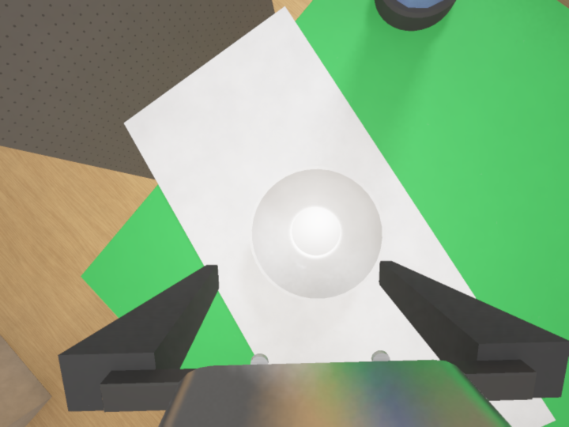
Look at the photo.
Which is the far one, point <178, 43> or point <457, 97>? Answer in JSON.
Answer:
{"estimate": "point <178, 43>"}
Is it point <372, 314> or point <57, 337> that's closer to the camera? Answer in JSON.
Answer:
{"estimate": "point <372, 314>"}
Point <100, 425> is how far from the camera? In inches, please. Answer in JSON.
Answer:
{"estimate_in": 43.2}
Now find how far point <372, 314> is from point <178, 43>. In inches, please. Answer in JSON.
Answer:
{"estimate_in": 26.6}
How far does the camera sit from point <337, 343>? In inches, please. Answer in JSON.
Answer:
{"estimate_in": 11.8}
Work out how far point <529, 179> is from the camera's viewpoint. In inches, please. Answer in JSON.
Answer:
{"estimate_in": 10.9}
